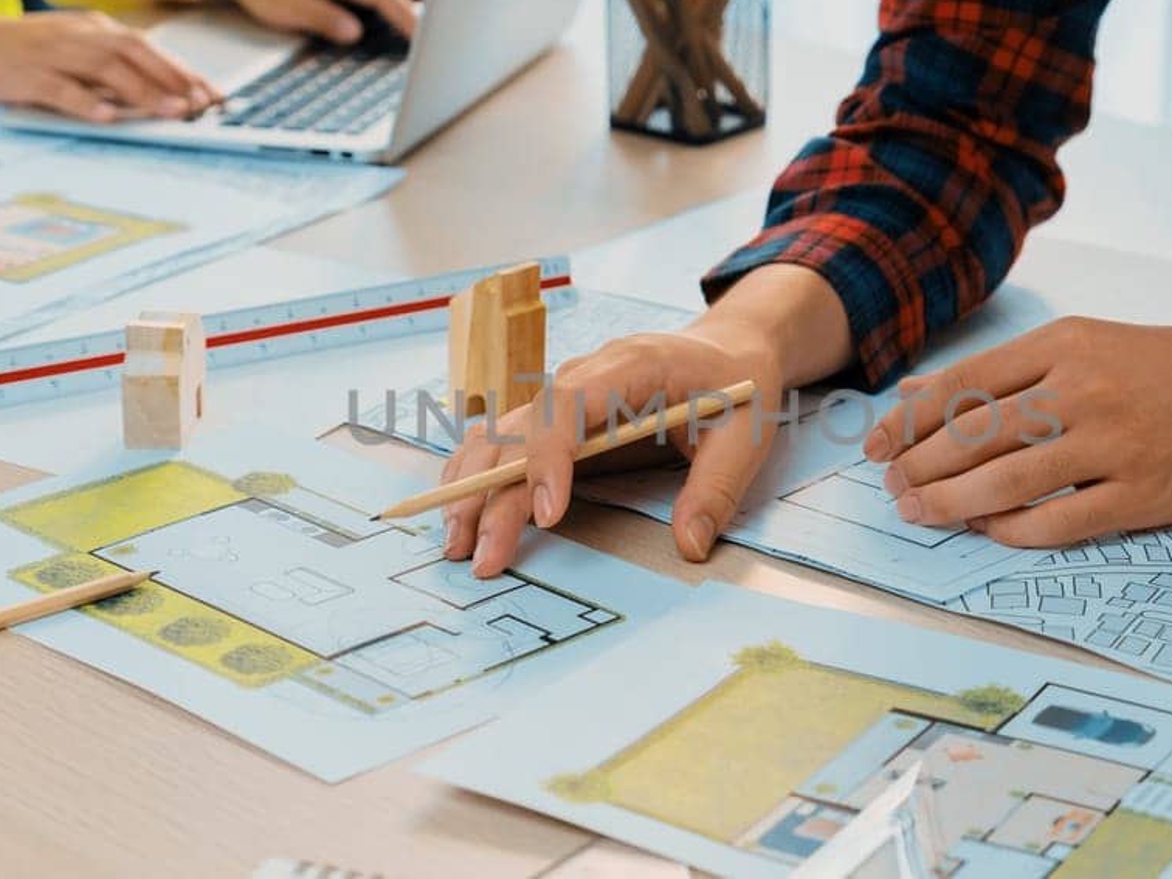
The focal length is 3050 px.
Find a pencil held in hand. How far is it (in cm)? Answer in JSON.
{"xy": [586, 450], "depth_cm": 124.9}
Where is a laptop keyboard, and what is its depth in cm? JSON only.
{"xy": [321, 93], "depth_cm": 187.7}
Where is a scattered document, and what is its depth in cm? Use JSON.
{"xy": [281, 599], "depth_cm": 119.1}
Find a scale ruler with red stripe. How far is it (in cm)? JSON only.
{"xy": [222, 341], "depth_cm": 143.3}
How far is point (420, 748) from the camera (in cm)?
109.0
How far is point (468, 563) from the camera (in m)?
1.227
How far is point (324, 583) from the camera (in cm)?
120.5
